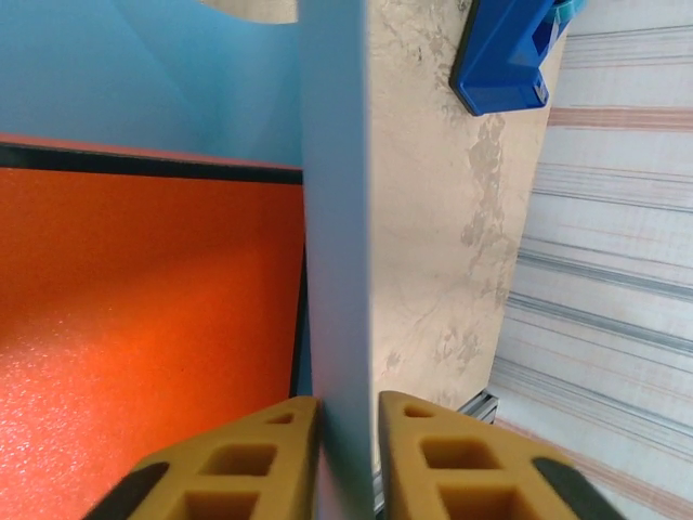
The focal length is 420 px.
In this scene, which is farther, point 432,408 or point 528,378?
point 528,378

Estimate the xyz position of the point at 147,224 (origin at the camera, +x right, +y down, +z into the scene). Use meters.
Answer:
(-0.050, -0.008, 0.108)

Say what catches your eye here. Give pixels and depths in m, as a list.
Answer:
- gift box [141, 325]: 0.112 m

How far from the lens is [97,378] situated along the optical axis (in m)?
0.107

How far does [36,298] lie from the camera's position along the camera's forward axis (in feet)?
0.302

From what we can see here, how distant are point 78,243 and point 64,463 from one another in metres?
0.056

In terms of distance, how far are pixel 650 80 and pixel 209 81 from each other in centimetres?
64.2

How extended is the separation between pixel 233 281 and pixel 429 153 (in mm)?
262

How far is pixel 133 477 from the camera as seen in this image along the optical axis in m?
0.061

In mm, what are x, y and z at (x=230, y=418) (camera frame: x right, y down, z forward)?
(-39, 56, 145)

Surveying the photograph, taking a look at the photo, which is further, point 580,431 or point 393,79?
point 580,431

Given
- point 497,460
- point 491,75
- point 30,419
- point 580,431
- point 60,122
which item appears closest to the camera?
point 497,460

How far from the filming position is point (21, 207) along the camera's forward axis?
86mm

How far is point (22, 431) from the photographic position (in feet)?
0.314

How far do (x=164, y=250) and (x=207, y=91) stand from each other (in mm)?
105

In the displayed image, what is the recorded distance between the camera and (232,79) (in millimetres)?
196

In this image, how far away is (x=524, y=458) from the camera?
0.063m

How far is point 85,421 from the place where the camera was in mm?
106
